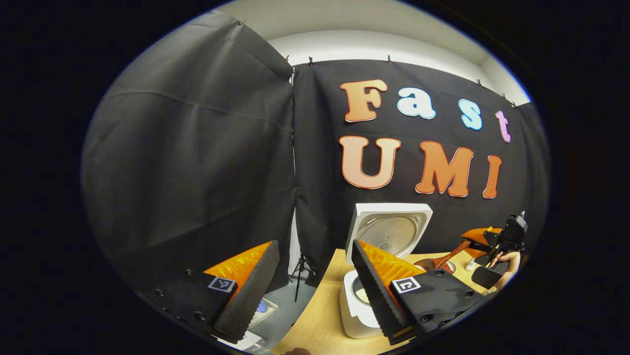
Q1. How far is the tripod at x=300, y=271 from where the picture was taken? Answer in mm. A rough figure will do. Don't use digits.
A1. One thousand fifty-seven millimetres

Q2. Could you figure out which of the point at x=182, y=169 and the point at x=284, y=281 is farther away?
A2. The point at x=284, y=281

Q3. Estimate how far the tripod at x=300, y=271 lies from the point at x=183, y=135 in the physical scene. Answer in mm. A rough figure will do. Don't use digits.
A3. One thousand two hundred sixty-two millimetres

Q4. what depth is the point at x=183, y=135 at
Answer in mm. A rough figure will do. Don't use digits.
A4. Two hundred seventy-six millimetres

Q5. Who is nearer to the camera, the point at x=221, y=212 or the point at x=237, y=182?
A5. The point at x=221, y=212

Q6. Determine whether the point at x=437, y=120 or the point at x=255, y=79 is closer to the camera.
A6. The point at x=255, y=79

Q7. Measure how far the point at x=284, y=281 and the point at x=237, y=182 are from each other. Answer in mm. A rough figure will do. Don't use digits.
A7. One thousand one hundred nineteen millimetres

